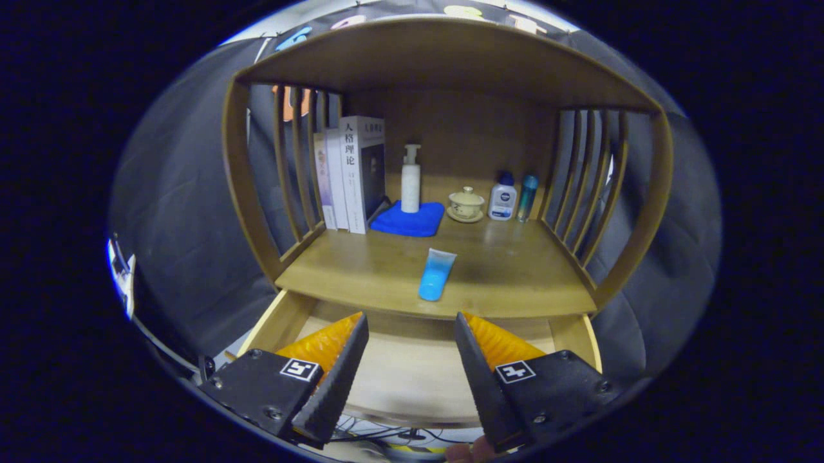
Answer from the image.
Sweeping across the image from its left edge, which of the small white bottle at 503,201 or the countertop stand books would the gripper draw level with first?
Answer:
The countertop stand books.
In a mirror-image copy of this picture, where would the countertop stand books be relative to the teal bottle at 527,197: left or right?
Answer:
Right.
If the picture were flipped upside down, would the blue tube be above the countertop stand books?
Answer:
Yes.
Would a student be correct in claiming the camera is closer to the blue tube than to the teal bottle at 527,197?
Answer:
Yes.
